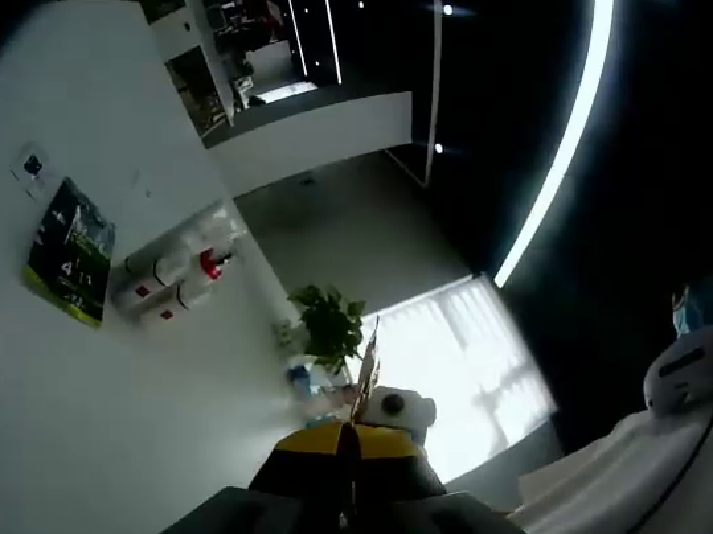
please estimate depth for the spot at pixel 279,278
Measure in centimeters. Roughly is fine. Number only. 284
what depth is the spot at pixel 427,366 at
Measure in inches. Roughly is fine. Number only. 94
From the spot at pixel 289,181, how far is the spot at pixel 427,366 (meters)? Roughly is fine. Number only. 2.82
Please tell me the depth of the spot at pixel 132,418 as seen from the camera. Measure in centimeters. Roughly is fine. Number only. 19
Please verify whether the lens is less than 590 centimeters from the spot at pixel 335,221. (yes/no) yes
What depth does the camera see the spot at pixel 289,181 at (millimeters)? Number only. 3543
